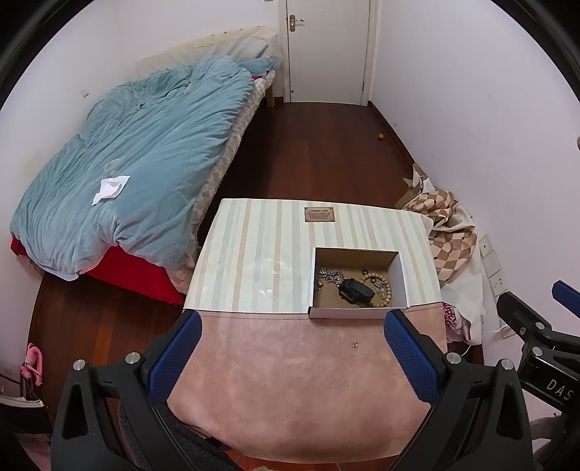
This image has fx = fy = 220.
the point at (x=364, y=367) or the point at (x=319, y=169) farther away - the point at (x=319, y=169)
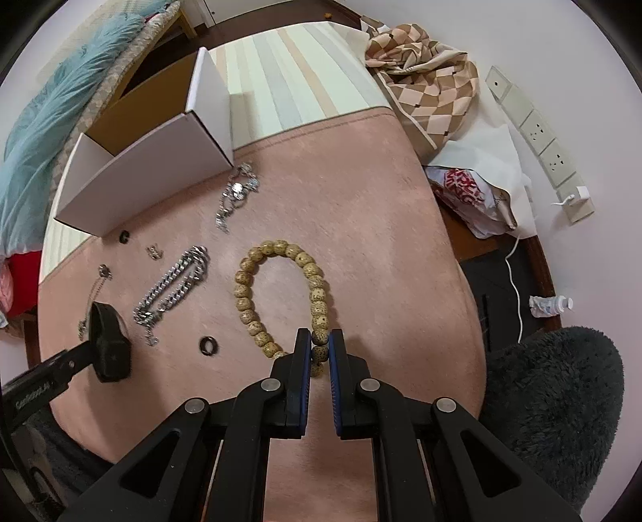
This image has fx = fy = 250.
the point at (x=441, y=426) or the point at (x=497, y=310) farther away - the point at (x=497, y=310)
